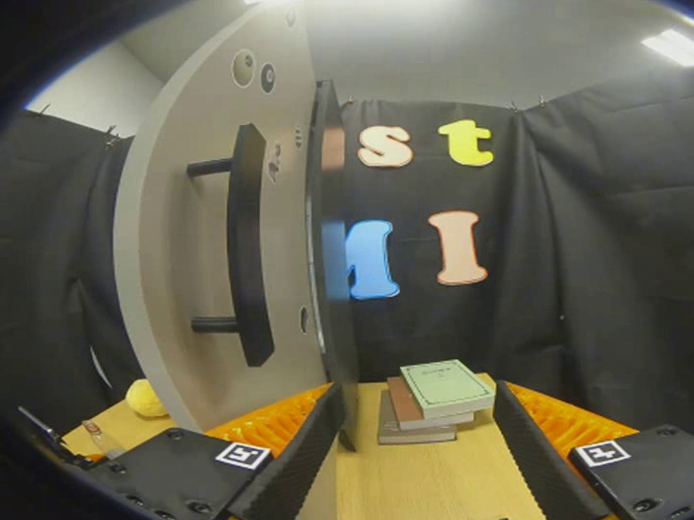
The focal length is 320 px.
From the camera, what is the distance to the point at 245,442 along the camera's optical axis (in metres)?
0.091

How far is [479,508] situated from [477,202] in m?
0.927

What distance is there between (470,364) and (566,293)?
16.07 inches

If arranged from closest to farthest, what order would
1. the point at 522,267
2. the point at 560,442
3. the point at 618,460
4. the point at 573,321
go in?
the point at 618,460
the point at 560,442
the point at 573,321
the point at 522,267

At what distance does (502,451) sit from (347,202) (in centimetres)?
84.6

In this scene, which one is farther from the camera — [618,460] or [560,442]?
[560,442]

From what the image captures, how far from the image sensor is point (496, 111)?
3.305ft

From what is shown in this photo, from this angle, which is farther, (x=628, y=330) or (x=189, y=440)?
(x=628, y=330)

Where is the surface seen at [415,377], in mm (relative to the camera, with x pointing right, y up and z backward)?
(161, -321, -711)

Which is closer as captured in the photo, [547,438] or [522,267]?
[547,438]

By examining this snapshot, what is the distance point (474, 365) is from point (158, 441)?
102.9 cm

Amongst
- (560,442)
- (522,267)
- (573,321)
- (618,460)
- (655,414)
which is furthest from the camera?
(522,267)

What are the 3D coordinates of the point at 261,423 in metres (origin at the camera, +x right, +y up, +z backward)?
(-0.036, -0.069, -0.105)

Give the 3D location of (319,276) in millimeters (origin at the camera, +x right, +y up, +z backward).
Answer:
(-36, -23, -426)

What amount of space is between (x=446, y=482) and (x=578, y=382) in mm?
578

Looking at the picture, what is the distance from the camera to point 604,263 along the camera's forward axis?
0.625 m

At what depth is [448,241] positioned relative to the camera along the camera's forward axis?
0.941 m

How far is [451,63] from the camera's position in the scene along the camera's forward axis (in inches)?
39.55

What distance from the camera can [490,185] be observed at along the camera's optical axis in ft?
3.089

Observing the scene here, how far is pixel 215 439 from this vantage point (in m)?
0.084

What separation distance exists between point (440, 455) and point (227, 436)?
53.6 centimetres

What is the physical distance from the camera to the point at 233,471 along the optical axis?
0.220 feet

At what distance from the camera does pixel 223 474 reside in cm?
6.5
